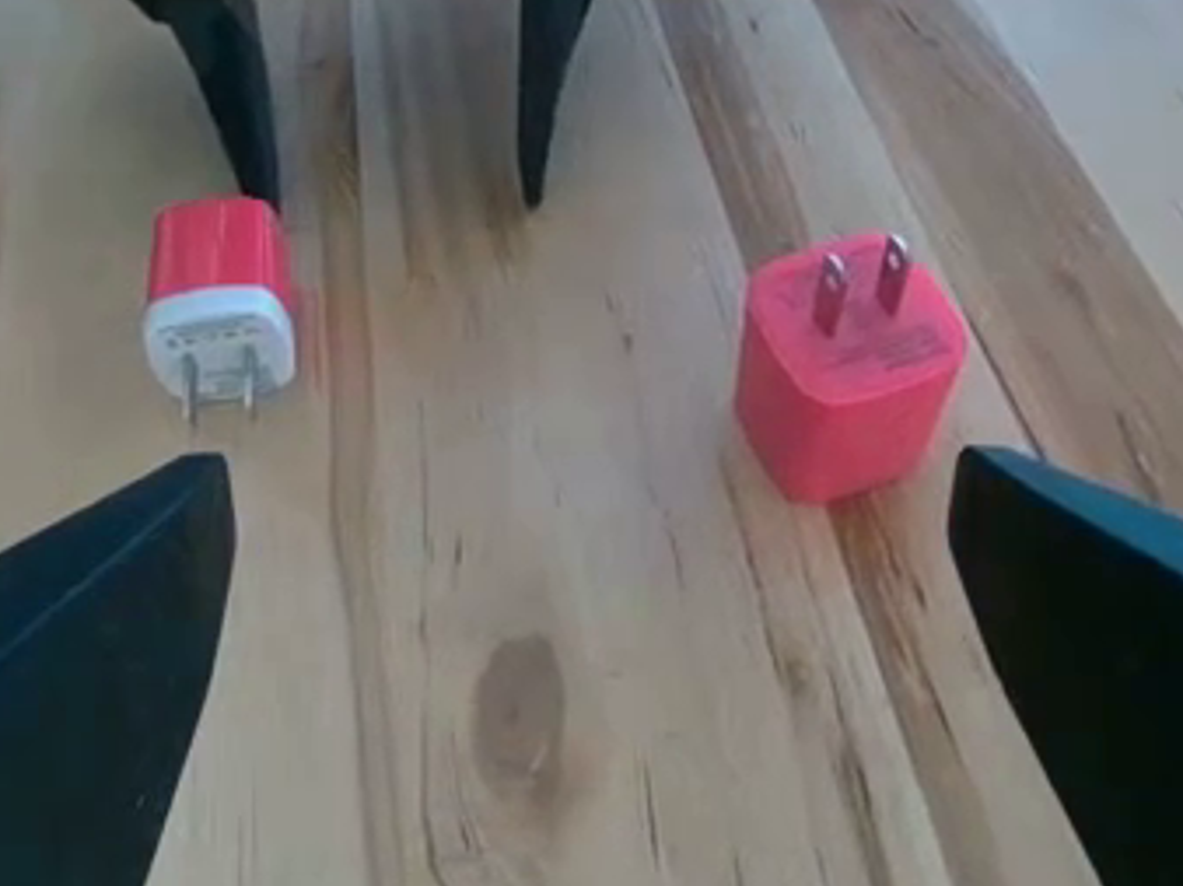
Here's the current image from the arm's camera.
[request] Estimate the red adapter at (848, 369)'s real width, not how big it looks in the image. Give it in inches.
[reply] 1.8 in
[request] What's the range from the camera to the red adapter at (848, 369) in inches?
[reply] 7.9 in
